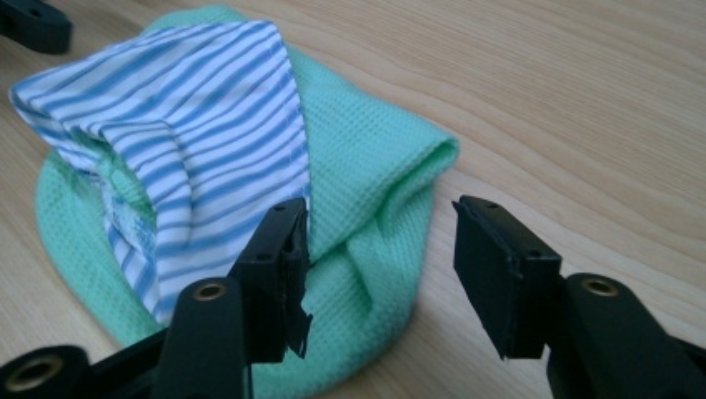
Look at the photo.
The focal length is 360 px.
which farther point x=192, y=218 vs point x=590, y=50: Point x=590, y=50.
est. distance point x=192, y=218 to point x=114, y=65: 8.6 cm.
range to point x=485, y=72: 18.4 cm.
range to point x=536, y=142: 16.1 cm.
estimated depth of point x=114, y=65: 14.2 cm.
straight-line distance point x=498, y=300 to point x=536, y=142: 11.1 cm.
distance from camera to point x=132, y=210: 10.7 cm.
point x=498, y=300 depth value: 7.5 cm.
